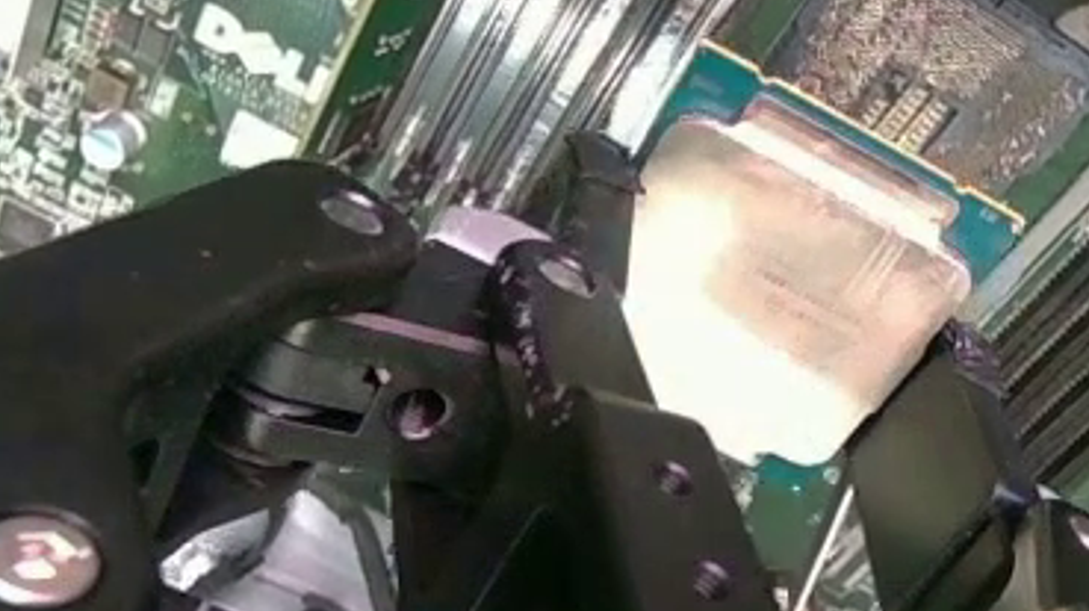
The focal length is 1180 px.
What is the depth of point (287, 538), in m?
0.300
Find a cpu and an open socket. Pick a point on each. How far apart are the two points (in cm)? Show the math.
Cpu: at (786, 275), depth ≈ 14.2 cm
Open socket: at (945, 54), depth ≈ 19.4 cm
Offset across the image ≈ 5.1 cm
Depth offset = 19.4 − 14.2 = 5.2 cm
Straight-line distance = √(offset across the image² + depth offset²) = √(5.1² + 5.2²) = 7.3 cm
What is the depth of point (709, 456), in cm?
9.2
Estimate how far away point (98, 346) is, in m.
0.075
